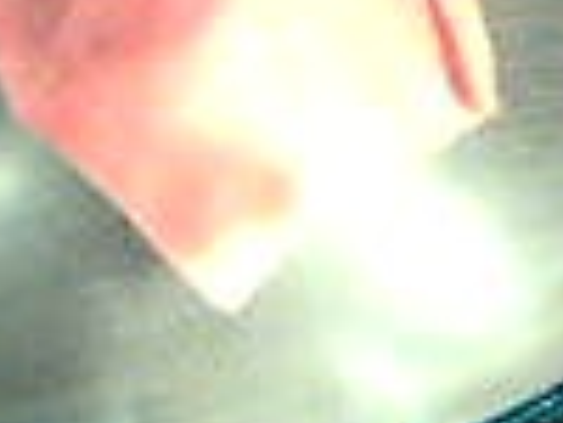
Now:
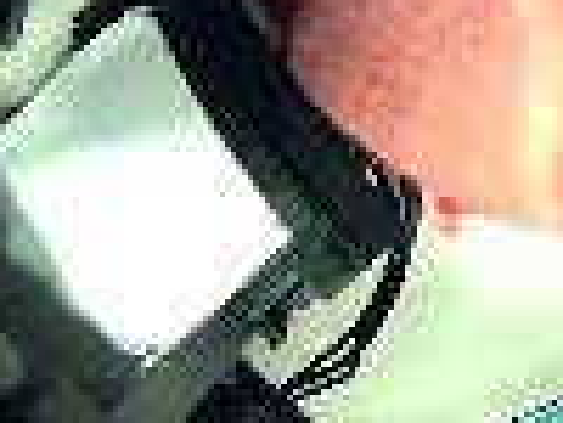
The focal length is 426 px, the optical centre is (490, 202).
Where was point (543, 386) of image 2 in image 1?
[469, 409]
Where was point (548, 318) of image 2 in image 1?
[474, 339]
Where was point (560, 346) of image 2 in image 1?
[485, 368]
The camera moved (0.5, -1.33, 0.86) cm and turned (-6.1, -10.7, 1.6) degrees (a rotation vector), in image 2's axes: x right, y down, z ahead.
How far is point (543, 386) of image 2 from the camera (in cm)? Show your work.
Match in image 1: (469, 409)
Lens distortion: too large to triangulate
Depth ≈ 26.0 cm
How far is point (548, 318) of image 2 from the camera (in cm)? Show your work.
Match in image 1: (474, 339)
Lens distortion: small
With the camera's turn undone = (474, 339) rotated by (6.1, 10.7, -1.6) degrees = (557, 291)
Shift in y = 291 - 318 = -27 px
Pixels from centre = 291 - 202 = 89 px
Depth = (focal length · move down - pixels from centre · move ahead) / shift = (426 · (-1.33) - 89 · 0.86) / (-27) = (-566.58 - 76.54) / (-27) = -643.12 / (-27) = 23.8 cm
